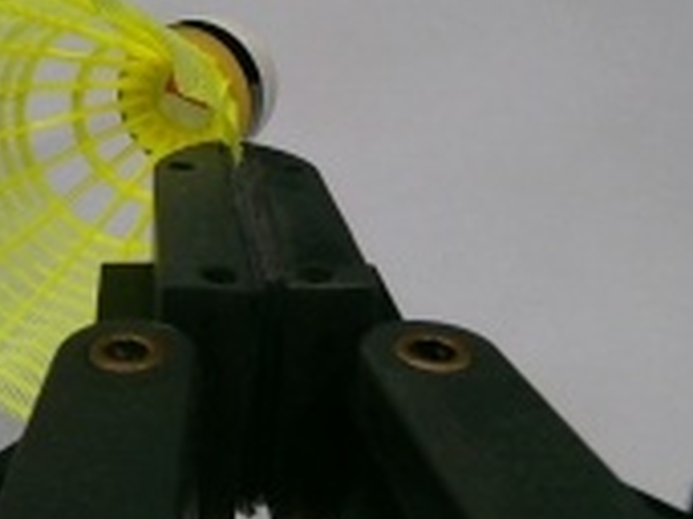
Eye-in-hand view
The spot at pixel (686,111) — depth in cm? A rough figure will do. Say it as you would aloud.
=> Thirty-six centimetres.
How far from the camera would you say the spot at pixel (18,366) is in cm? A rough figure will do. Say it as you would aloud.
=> Thirteen centimetres.
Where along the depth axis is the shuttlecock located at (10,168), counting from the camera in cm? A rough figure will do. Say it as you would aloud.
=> Fourteen centimetres.
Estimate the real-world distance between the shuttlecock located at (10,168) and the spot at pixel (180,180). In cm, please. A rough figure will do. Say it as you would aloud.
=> Five centimetres.
